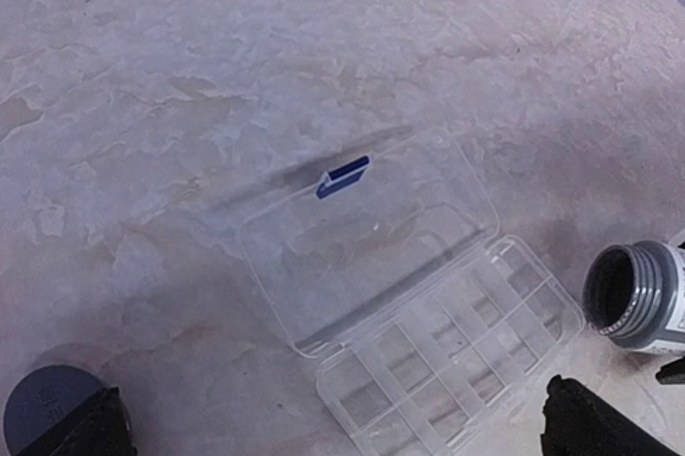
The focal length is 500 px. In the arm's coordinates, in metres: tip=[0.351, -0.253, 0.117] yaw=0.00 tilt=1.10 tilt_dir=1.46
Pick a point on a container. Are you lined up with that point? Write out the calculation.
Container: at (429, 315)
Going straight down, the gripper lands at: (280, 451)
Gap right in the picture ≈ 0.070 m
Gap up in the picture ≈ 0.065 m
Picture right, in the arm's axes = (cos(yaw), sin(yaw)) = (cos(0.00), sin(0.00)) = (1.000, 0.000)
Picture up, in the arm's axes = (-sin(yaw), cos(yaw)) = (0.000, 1.000)
Move = gap right × picture right + gap up × picture up = 0.070 × (1.000, 0.000) + 0.065 × (0.000, 1.000) = (0.070, 0.065) m
Goal = tip + move = (0.351, -0.253) + (0.070, 0.065) = (0.421, -0.188) m
Length of the move = √(0.070² + 0.065²) = 0.096 m
Lined up (within 0.02 m)? 0.096 ≥ 0.02, so no
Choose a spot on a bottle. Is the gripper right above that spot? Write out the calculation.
Bottle: at (661, 298)
Going straight down, the gripper lands at: (280, 451)
Gap right in the picture ≈ 0.151 m
Gap up in the picture ≈ 0.043 m
Picture right, in the arm's axes = (cos(yaw), sin(yaw)) = (cos(0.00), sin(0.00)) = (1.000, 0.000)
Picture up, in the arm's axes = (-sin(yaw), cos(yaw)) = (0.000, 1.000)
Move = gap right × picture right + gap up × picture up = 0.151 × (1.000, 0.000) + 0.043 × (0.000, 1.000) = (0.151, 0.043) m
Goal = tip + move = (0.351, -0.253) + (0.151, 0.043) = (0.502, -0.210) m
Length of the move = √(0.151² + 0.043²) = 0.157 m
Lined up (within 0.02 m)? 0.157 ≥ 0.02, so no
